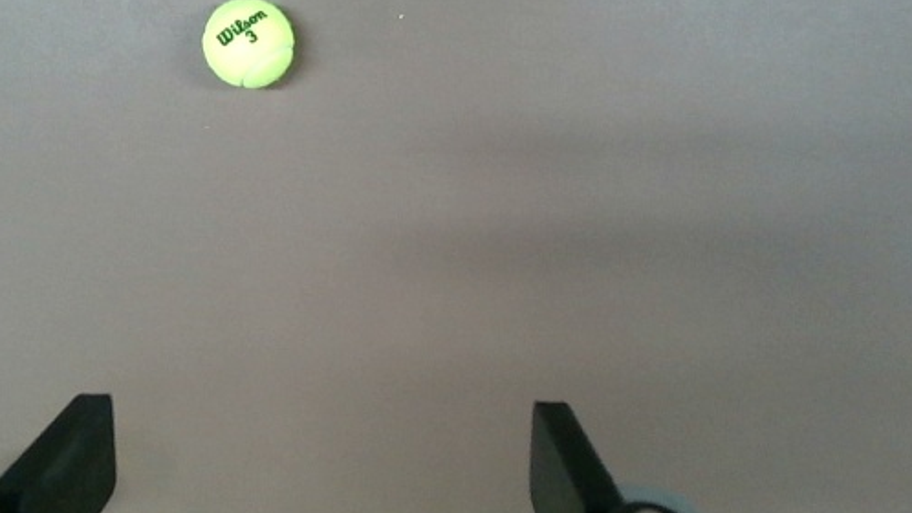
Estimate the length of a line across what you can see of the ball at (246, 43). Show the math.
Actual size ≈ 7.1 cm
Endpoints: (202, 43), (297, 43)
Apparent size = 297 - 202 = 95 px
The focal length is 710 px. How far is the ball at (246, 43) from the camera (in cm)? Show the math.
Distance = focal length · actual size / apparent size = 710 · 7.1 / 95 = 53.1 cm
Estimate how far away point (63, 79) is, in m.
0.581
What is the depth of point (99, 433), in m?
0.146
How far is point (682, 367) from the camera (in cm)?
64.1
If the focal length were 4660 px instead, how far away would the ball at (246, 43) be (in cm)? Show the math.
Distance = focal length · actual size / apparent size = 4660 · 7.1 / 95 = 348.3 cm
